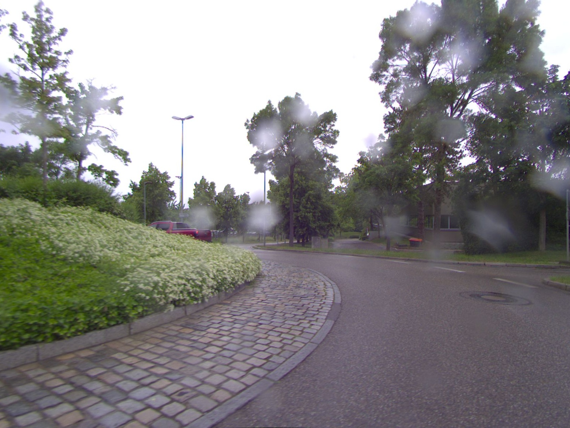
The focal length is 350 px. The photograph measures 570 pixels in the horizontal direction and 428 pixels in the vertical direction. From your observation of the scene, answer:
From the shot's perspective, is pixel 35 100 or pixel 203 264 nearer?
pixel 203 264

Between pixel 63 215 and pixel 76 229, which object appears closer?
pixel 76 229

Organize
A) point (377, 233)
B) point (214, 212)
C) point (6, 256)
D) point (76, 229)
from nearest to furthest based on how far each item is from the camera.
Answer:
point (6, 256) < point (76, 229) < point (214, 212) < point (377, 233)

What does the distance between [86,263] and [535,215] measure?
23547 millimetres

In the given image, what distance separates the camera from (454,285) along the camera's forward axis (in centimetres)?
796

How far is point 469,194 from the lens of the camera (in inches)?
908

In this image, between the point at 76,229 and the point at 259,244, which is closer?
the point at 76,229

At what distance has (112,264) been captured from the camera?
5432mm

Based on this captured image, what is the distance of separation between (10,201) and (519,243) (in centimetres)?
2637

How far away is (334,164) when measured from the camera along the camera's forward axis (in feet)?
79.3

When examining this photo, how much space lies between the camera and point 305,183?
33.5 m

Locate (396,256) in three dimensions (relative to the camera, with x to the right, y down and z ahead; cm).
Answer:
(493, 183, 1573)

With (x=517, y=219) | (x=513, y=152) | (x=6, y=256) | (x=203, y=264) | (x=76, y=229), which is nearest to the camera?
(x=6, y=256)

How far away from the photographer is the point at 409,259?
14.3 m

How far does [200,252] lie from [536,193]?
21.6m

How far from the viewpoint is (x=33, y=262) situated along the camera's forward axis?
15.6 feet

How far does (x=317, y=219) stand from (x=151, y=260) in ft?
90.5

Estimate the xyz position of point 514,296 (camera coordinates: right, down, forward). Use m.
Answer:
(4.57, 1.59, 7.12)

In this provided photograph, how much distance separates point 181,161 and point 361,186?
1490 centimetres

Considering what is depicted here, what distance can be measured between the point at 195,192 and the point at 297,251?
31.3 m

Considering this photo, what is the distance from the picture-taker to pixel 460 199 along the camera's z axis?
2394 centimetres

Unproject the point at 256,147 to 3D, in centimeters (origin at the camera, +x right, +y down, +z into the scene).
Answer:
(-201, -440, 2432)

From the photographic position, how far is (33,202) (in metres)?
6.98
